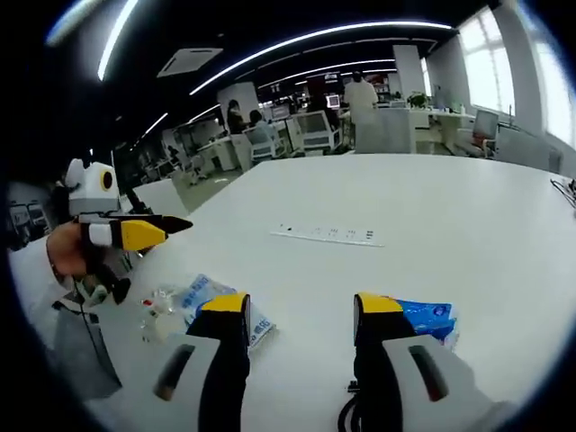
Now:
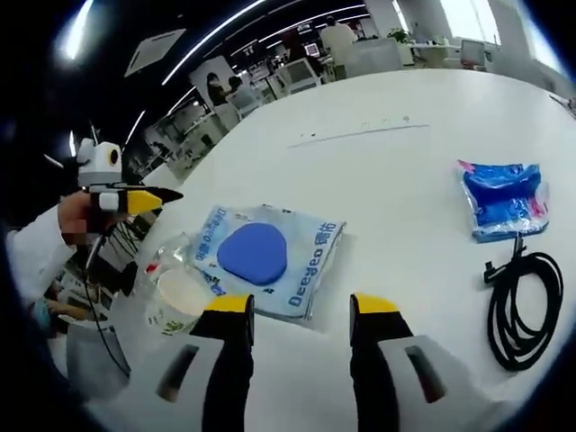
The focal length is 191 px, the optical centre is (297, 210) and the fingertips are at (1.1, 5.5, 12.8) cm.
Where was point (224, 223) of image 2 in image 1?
[205, 289]
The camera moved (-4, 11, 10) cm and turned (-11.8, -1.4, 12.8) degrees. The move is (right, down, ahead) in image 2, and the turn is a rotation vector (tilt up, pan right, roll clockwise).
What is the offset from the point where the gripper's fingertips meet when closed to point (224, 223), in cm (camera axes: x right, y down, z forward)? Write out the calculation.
Match in image 1: (205, 289)
Lens distortion: too large to triangulate
Estimated depth ≈ 27.3 cm
Right of the camera ≈ -11.1 cm
Down from the camera ≈ 2.0 cm
Offset = (right, down, depth) − fingertips = (-11.1, 2.0, 27.3) − (1.1, 5.5, 12.8) = (-12.2, -3.5, 14.5) cm
Between the fingers? no
